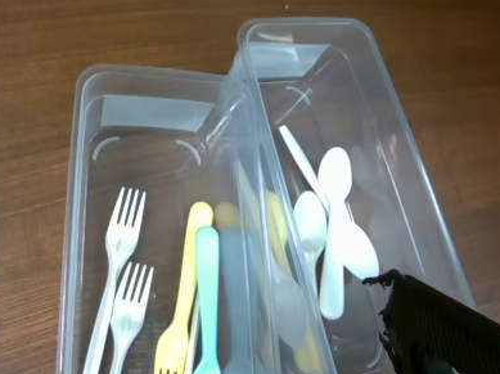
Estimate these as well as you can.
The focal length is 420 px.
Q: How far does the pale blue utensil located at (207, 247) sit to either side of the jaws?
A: 1.5 centimeters right
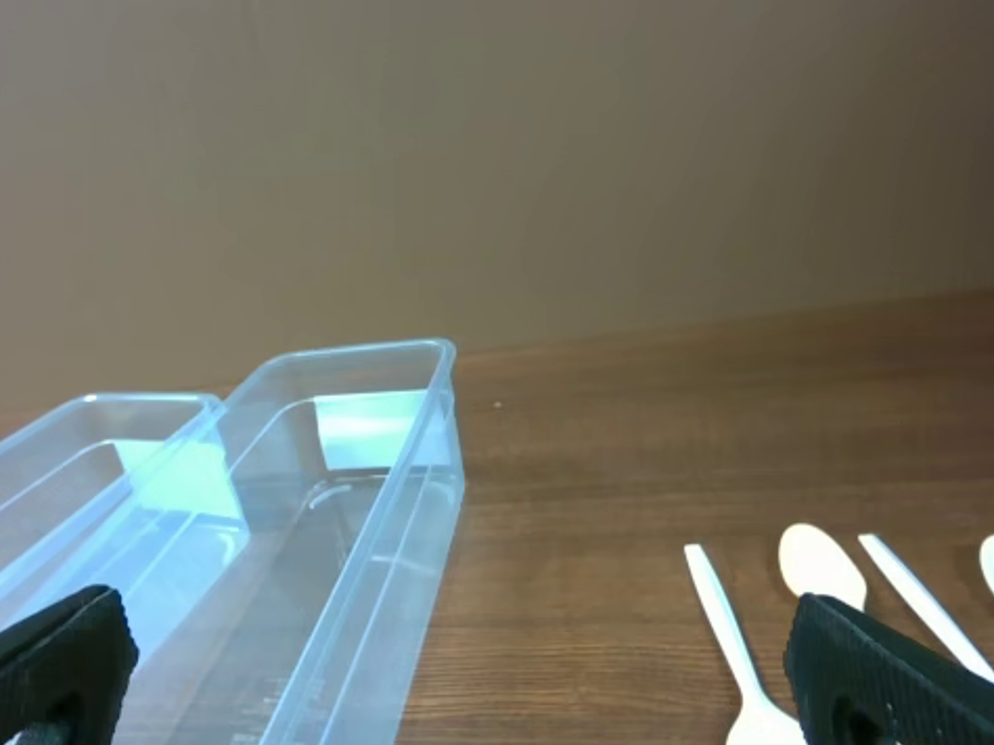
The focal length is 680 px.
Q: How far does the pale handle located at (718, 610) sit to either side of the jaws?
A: 12.2 centimeters right
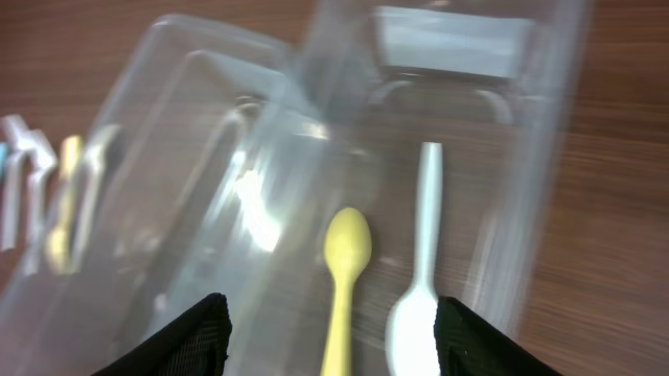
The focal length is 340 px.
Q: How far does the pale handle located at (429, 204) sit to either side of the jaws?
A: 6.8 centimeters right
